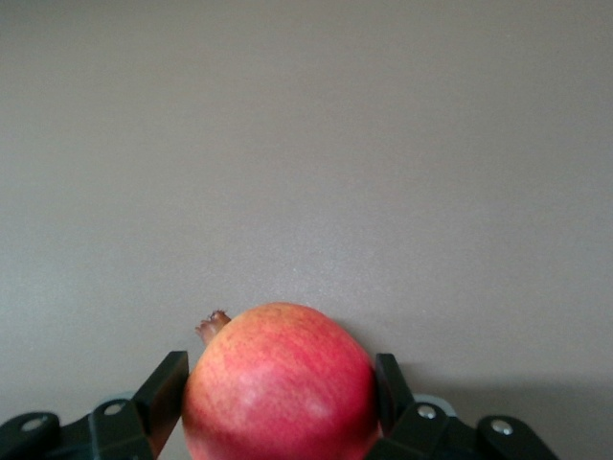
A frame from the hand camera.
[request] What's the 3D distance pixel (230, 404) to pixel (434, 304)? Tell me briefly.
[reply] About 11 cm, straight-line.
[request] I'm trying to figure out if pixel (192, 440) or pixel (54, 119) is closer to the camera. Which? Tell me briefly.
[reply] pixel (192, 440)
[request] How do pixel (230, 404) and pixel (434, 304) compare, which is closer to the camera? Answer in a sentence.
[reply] Pixel (230, 404) is closer to the camera.
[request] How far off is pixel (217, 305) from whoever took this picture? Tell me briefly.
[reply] 21 cm or so.
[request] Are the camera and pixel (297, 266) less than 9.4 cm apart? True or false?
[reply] false
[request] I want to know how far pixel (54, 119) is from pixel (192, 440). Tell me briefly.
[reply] 27 cm or so.
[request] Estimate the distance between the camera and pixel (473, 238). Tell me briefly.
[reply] Roughly 19 cm.
